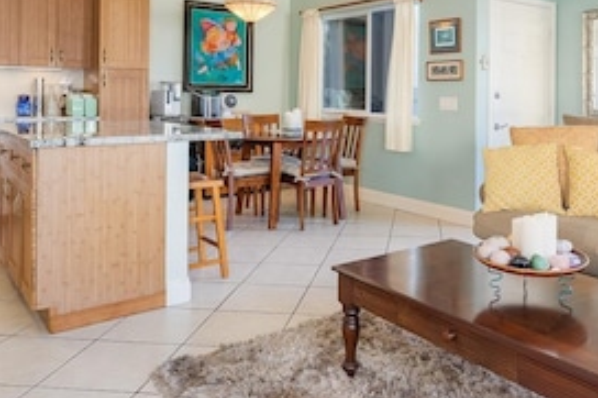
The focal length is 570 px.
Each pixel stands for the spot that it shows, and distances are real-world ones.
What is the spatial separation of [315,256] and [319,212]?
1482mm

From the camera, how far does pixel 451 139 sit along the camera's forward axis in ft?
16.3

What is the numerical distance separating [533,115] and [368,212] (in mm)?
1823

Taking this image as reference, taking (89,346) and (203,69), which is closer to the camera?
(89,346)

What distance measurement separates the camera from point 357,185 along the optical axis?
5280 millimetres

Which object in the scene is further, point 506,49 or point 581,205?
point 506,49

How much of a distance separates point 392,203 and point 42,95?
349 centimetres

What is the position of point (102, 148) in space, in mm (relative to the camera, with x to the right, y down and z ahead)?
(-927, -265, 2863)

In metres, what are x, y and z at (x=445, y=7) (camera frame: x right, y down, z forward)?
(1.32, -1.73, 4.81)

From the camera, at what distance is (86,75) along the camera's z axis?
5.69 metres

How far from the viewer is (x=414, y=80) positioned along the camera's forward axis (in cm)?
520

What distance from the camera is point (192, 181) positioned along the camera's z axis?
359cm

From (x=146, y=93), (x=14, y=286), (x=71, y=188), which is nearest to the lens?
(x=71, y=188)

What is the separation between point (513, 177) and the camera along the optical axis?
315 centimetres

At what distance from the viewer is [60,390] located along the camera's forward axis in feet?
7.80

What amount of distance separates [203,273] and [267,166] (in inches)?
53.8

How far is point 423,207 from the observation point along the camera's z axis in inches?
210

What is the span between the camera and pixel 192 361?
98.6 inches

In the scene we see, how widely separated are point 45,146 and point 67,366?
0.94 metres

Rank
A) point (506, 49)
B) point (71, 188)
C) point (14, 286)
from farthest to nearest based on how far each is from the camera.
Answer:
point (506, 49) → point (14, 286) → point (71, 188)

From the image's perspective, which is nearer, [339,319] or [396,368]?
[396,368]

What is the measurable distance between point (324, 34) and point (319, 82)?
1.90 ft

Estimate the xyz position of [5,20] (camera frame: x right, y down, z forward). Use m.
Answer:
(-2.51, -1.58, 5.09)
